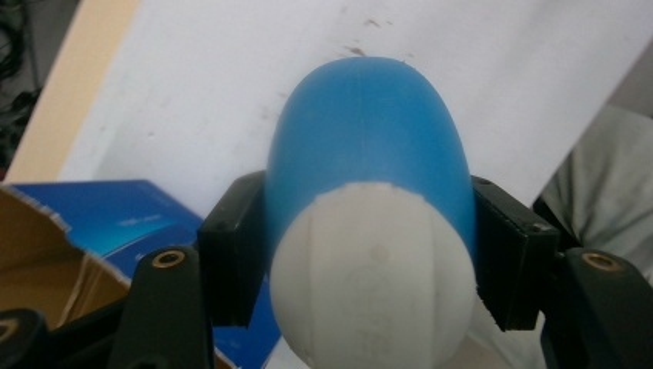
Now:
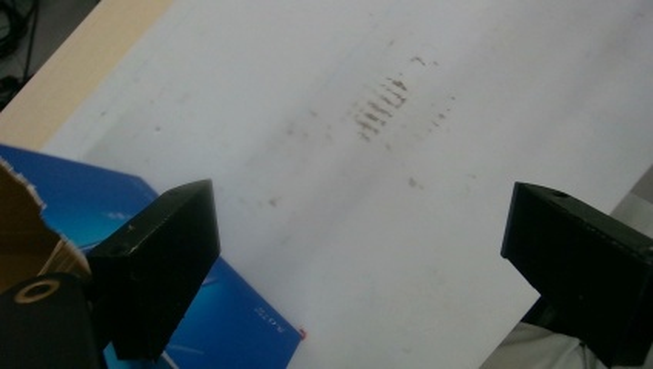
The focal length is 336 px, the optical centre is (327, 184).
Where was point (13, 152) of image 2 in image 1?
[36, 188]
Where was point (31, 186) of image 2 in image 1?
[56, 215]
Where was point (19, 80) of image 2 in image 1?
[32, 94]
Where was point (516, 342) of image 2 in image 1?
hidden
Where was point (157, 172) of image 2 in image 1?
[159, 173]
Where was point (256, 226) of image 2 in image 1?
hidden
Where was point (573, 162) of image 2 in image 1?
[534, 97]
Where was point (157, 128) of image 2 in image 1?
[151, 133]
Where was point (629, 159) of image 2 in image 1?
[589, 84]
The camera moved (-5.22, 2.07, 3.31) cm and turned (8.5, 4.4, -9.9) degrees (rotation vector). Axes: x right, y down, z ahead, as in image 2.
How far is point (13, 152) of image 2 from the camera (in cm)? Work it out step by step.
In image 1: (36, 188)
Lens distortion: small
With the camera's turn undone = (36, 188) rotated by (-8.5, -4.4, 9.9) degrees = (-13, 184)
Parallax in y = 184 - 152 = 32 px
Pixels from centre = 184 - 184 = 0 px
Depth = (focal length × move down - pixels from centre × move ahead) / parallax = (336 × 2.07 - 0 × 3.31) / 32 = (695.52 - 0) / 32 = 695.52 / 32 = 21.7 cm
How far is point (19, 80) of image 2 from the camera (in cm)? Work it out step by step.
In image 1: (32, 94)
Lens distortion: small
With the camera's turn undone = (32, 94) rotated by (-8.5, -4.4, 9.9) degrees = (13, 89)
Parallax in y = 89 - 80 = 9 px, too small to triangulate
Depth ≈ 141.5 cm
